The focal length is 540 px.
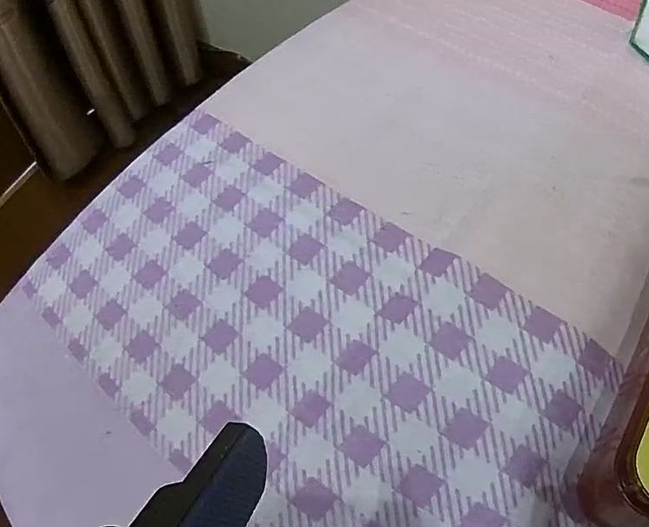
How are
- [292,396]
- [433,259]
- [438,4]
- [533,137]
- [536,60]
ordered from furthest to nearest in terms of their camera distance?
[438,4], [536,60], [533,137], [433,259], [292,396]

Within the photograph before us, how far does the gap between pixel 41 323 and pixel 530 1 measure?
1.190 ft

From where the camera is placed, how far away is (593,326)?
19.6 centimetres

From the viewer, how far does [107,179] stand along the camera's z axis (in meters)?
1.062

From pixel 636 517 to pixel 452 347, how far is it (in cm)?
9.5

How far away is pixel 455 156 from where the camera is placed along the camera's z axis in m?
0.254

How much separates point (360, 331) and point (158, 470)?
9.9 cm

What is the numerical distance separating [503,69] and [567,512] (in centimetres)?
24.2

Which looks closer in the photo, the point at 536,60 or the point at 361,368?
the point at 361,368

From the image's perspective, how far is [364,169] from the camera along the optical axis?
25.7 centimetres

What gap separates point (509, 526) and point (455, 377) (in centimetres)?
6.0

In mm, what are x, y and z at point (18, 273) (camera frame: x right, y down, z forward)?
(-643, 15, 982)

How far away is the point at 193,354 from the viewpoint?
219mm

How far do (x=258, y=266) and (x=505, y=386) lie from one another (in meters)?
0.116

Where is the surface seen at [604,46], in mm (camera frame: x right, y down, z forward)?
(173, -145, 294)

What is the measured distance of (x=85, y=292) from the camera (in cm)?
24.3

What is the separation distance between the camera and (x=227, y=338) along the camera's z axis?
0.220 meters

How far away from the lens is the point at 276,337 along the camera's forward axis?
21.7 cm

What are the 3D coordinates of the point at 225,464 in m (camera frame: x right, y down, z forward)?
(-0.021, 0.038, 0.099)

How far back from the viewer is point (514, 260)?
8.58 inches

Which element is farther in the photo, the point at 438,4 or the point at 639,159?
the point at 438,4

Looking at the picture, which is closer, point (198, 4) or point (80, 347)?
point (80, 347)

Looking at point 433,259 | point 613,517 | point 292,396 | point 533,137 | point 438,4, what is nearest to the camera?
point 613,517
